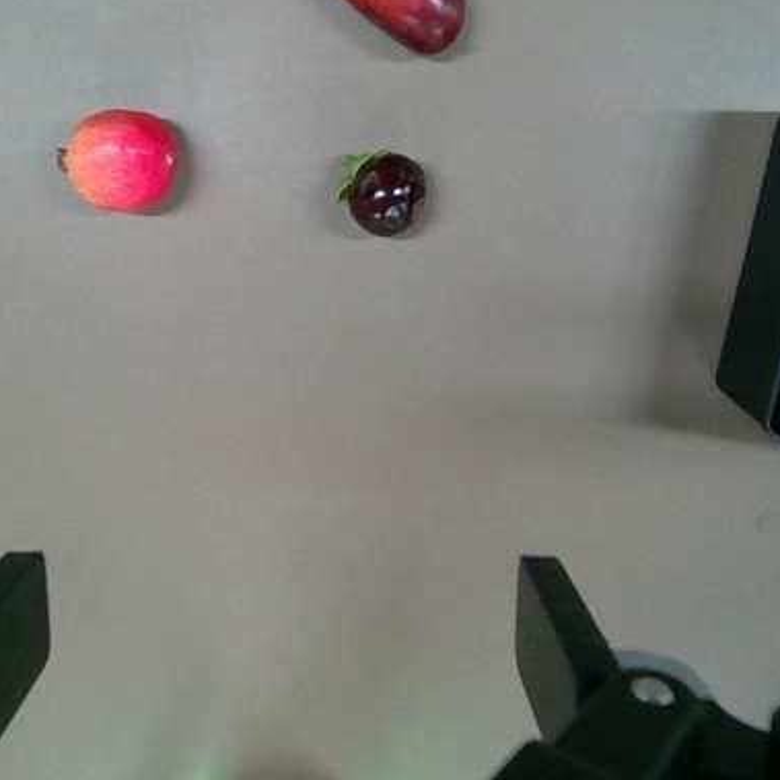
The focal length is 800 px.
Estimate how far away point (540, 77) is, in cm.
60.7
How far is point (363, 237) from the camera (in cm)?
62.9
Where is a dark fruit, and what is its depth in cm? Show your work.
Location: (381, 188)
Edge pixels: (338, 194), (424, 194)
Span in pixels = 424 - 338 = 86 px
Real span ≈ 6.4 cm
Depth = focal length · real span / span in pixels = 800 · 6.4 / 86 = 59.5 cm
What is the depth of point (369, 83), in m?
0.612
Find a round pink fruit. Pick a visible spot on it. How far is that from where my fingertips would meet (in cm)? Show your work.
Where the fingertips would meet: pixel (281, 596), depth ≈ 16.4 cm
Round pink fruit: pixel (122, 153), depth ≈ 56.3 cm
Ahead = object depth - fingertip depth = 56.3 - 16.4 = 39.9 cm
Right of the fingertips ≈ -13.7 cm
Down from the fingertips ≈ -16.2 cm
Straight-line distance = √(ahead² + right² + down²) = √(39.9² + (-13.7)² + (-16.2)²) = 45.2 cm
